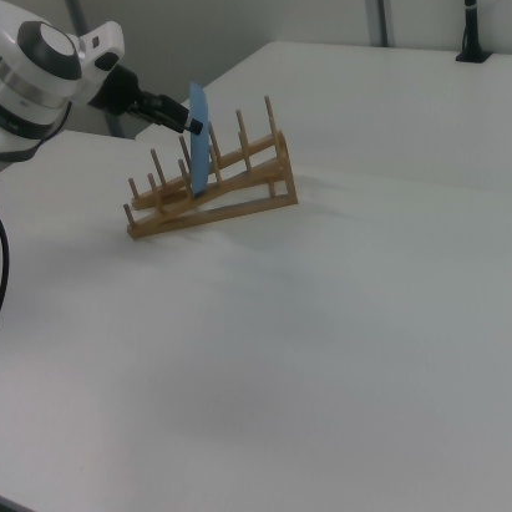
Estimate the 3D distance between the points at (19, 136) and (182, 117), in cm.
25.9
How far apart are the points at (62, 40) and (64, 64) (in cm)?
5.0
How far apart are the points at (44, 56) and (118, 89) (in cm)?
17.1
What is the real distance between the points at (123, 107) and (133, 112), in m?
0.050
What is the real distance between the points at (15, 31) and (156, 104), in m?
0.224
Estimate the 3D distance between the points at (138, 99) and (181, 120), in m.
0.071
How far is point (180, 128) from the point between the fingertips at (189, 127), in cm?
2.5
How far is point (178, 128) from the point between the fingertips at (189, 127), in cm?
2.5
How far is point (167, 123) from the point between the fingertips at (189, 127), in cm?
3.7
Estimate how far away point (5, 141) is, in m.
0.974
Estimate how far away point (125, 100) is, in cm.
112.9
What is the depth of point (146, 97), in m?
1.150
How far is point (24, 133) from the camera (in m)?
0.987
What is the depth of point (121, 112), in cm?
114.2
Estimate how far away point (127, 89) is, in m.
1.127
